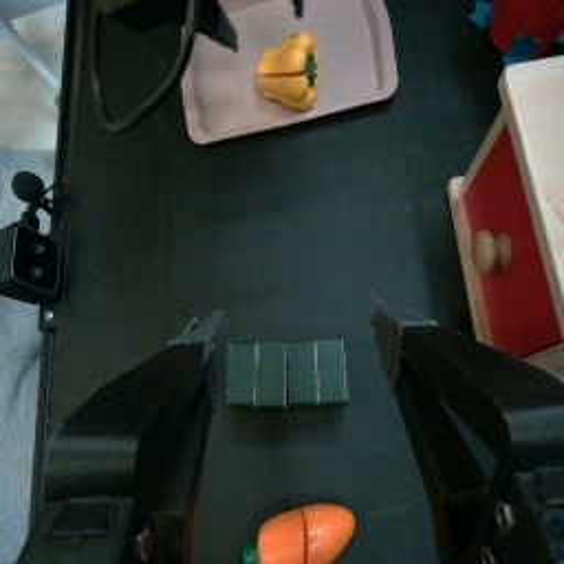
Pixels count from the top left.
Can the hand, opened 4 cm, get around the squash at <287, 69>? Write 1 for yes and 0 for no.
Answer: 0
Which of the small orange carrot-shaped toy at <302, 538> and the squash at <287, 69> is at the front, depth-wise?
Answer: small orange carrot-shaped toy
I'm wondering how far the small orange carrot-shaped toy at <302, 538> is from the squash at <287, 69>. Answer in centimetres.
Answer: 30
